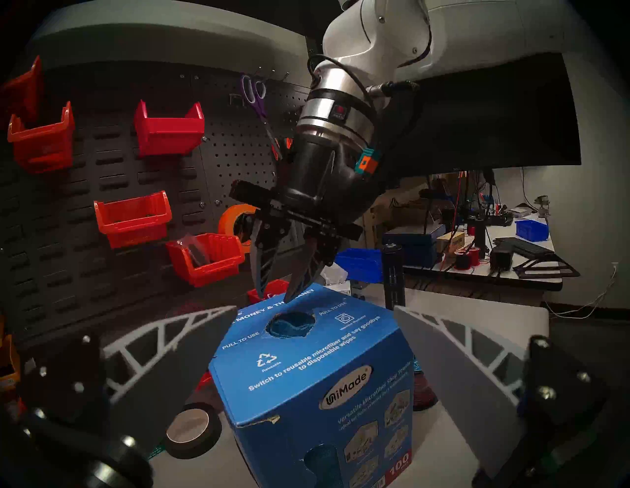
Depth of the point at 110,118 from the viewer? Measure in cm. around 38.9 cm
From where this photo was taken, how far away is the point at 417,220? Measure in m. around 1.197 m
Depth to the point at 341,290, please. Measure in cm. around 73.9 cm
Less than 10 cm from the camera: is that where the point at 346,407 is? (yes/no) no
